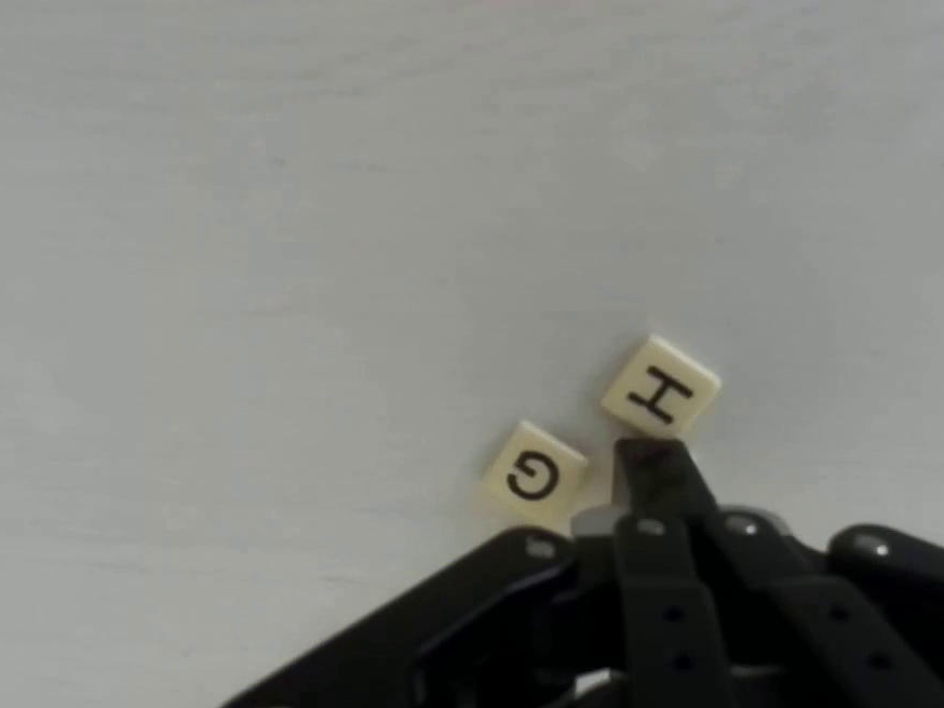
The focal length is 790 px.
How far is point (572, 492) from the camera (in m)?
0.178
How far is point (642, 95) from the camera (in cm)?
15.0
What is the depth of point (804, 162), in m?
0.152
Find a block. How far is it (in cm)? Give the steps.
Location: (663, 390)
Opposite edges: (637, 429), (686, 356)
Apparent size = √((686 − 637)² + (429 − 356)²) = 88 px
Real size ≈ 1.9 cm
Distance = focal length × real size / apparent size = 790 × 1.9 / 88 = 17.1 cm
